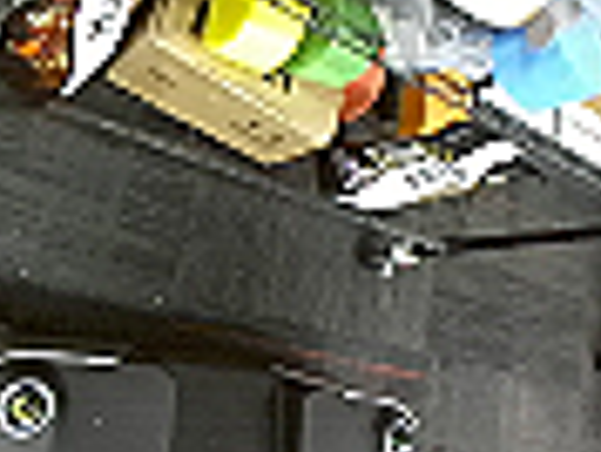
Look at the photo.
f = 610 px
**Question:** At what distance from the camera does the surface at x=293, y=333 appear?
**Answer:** 1.159 meters.

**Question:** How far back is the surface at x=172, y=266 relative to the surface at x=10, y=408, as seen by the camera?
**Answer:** 0.439 meters.

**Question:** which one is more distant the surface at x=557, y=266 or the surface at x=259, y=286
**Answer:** The surface at x=557, y=266.

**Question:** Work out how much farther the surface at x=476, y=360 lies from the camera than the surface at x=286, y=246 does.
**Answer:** 0.302 meters.

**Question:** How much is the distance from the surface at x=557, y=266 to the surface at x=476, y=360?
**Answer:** 0.442 meters.

